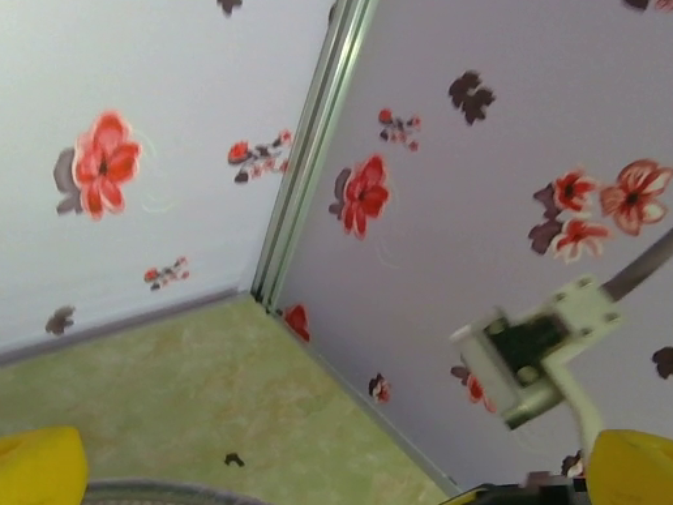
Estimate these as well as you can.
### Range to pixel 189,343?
Approx. 0.660 metres

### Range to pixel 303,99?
Approx. 0.677 metres

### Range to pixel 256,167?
Approx. 0.683 metres

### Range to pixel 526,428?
Approx. 0.592 metres

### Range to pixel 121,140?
Approx. 0.526 metres

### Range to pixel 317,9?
Approx. 0.609 metres

